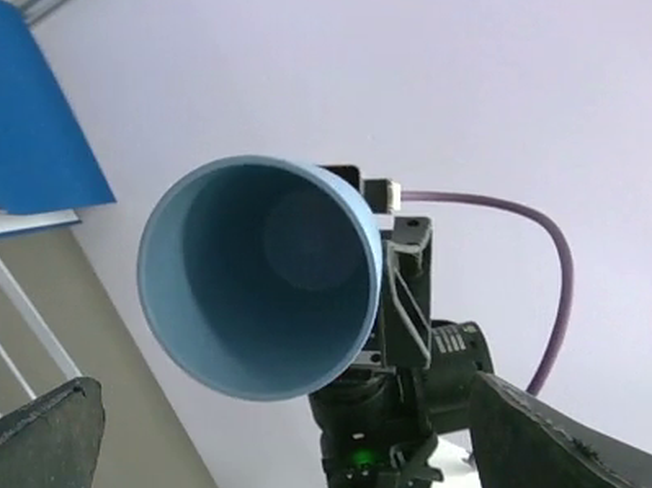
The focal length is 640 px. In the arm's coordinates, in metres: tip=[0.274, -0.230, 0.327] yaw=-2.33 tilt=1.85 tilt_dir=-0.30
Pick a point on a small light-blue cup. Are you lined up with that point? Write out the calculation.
Small light-blue cup: pixel (260, 248)
Where the gripper would land, going straight down: left of the image
Gap right in the image ≈ -0.007 m (as if seen from straight overhead; perspective puts the point's pixel right of the landing spot)
Gap up in the image ≈ 0.121 m
Image right, in the arm's axes = (cos(yaw), sin(yaw)) = (cos(-2.33), sin(-2.33)) = (-0.688, -0.725)
Image up, in the arm's axes = (-sin(yaw), cos(yaw)) = (0.725, -0.688)
Move = gap right * image right + gap up * image up = -0.007 * (-0.688, -0.725) + 0.121 * (0.725, -0.688) = (0.093, -0.078) m
New position = tip + move = (0.274, -0.230) + (0.093, -0.078) = (0.367, -0.308) m
Distance to move = sqrt(0.093^2 + (-0.078)^2) = 0.121 m
Lined up (within 0.02 m)? 0.121 >= 0.02, so no
